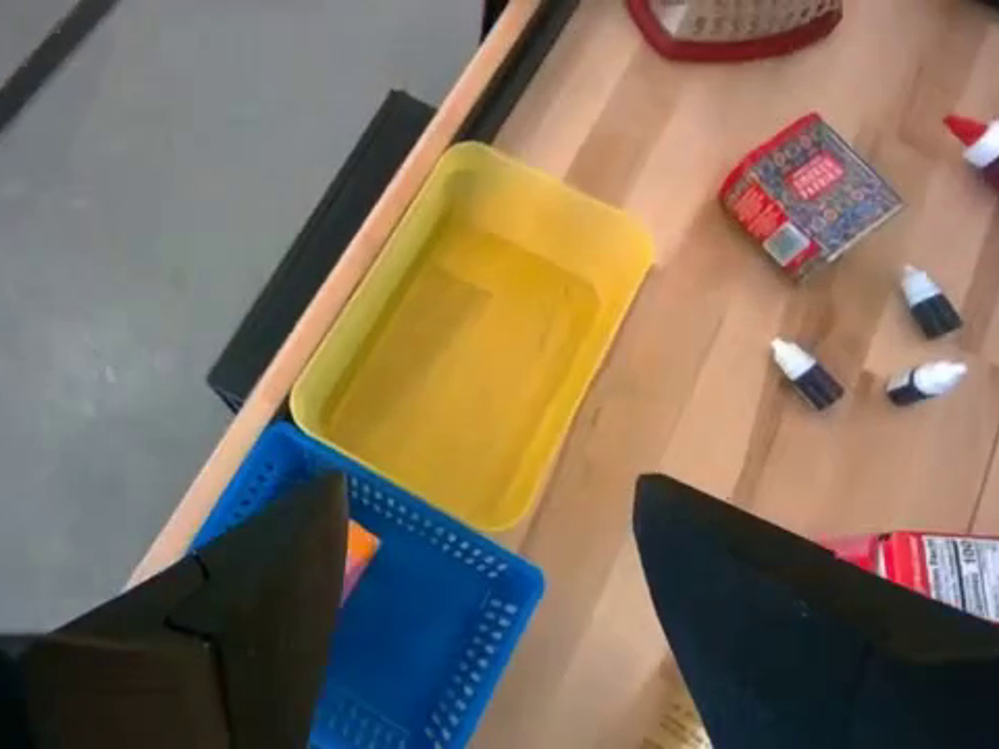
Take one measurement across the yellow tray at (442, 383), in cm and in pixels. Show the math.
True size ≈ 14.0 cm
Edge pixels: (367, 279), (585, 388)
Size in pixels = √((585 − 367)² + (388 − 279)²) = 244 px
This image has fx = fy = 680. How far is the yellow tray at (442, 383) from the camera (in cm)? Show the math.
Distance = focal length × true size ÷ size in pixels = 680 × 14.0 ÷ 244 = 39.0 cm
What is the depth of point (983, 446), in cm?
40.1
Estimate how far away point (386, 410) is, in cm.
39.3
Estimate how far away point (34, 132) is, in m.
1.368
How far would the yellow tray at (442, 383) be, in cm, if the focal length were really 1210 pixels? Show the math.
Distance = focal length × true size ÷ size in pixels = 1210 × 14.0 ÷ 244 = 69.4 cm
